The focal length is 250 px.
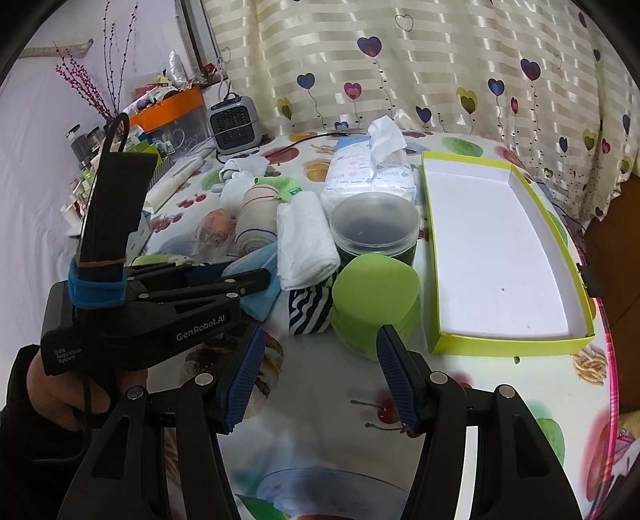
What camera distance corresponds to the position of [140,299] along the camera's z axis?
0.114m

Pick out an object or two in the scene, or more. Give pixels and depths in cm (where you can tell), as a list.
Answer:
- small grey heater (236,124): 46.7 cm
- green round container (374,300): 13.1 cm
- masks (264,304): 19.9 cm
- tissue pack (368,171): 20.6 cm
- clear lidded jar (374,228)

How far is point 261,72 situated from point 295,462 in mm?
764

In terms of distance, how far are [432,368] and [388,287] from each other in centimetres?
7.6

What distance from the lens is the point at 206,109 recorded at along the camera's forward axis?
0.667m

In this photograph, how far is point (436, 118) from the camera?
1.669ft

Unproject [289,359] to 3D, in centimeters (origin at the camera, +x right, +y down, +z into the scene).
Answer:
(-2.2, 6.9, 17.9)

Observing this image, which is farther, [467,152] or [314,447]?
[467,152]

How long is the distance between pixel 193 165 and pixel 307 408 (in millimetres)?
563

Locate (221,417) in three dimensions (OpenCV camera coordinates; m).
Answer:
(-0.030, 0.046, 0.062)

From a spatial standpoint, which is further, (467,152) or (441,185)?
(467,152)

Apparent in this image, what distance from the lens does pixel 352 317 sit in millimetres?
130

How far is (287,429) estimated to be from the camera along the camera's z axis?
0.142m

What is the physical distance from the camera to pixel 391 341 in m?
0.099

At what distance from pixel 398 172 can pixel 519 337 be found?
0.177m

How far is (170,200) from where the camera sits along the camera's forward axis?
0.425 m

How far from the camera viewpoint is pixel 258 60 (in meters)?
0.461

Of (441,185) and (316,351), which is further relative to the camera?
(441,185)
